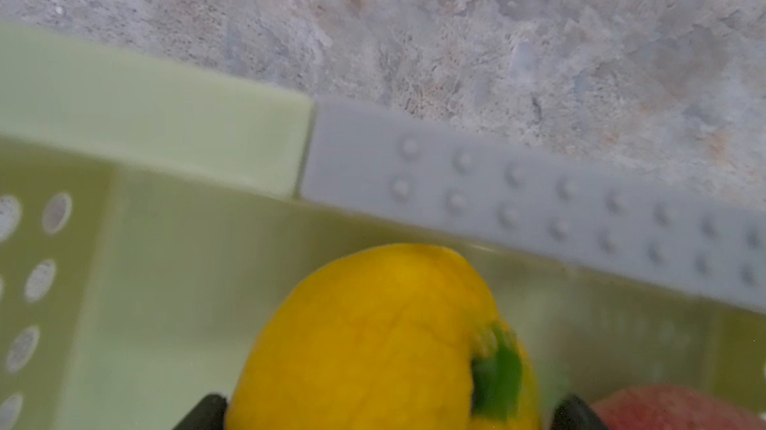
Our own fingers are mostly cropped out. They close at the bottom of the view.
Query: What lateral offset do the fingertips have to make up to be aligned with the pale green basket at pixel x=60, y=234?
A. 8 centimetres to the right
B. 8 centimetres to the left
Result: B
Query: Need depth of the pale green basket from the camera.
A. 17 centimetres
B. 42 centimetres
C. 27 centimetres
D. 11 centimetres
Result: D
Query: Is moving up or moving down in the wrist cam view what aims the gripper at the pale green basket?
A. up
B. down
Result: A
